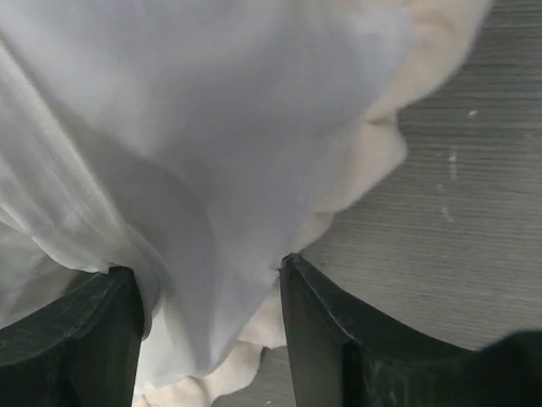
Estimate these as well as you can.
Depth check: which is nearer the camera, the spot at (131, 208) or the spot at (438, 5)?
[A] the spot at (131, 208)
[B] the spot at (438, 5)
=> A
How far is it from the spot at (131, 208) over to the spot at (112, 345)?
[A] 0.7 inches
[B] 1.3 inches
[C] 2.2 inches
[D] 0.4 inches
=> C
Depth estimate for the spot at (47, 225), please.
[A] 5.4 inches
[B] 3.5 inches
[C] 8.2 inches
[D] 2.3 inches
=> A
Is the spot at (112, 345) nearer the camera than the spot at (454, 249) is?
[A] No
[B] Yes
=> B
